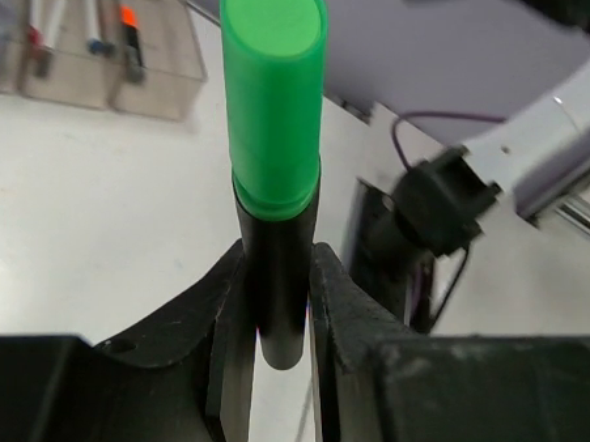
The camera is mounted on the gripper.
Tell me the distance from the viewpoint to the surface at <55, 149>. 43.5 cm.
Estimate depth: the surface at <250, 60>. Maybe 7.0 cm.
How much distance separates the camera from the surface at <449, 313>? It's 57.1 cm away.
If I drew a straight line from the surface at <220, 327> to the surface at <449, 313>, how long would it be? Just about 52.6 cm.
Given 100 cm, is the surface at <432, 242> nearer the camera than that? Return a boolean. true
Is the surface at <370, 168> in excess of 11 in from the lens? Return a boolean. true
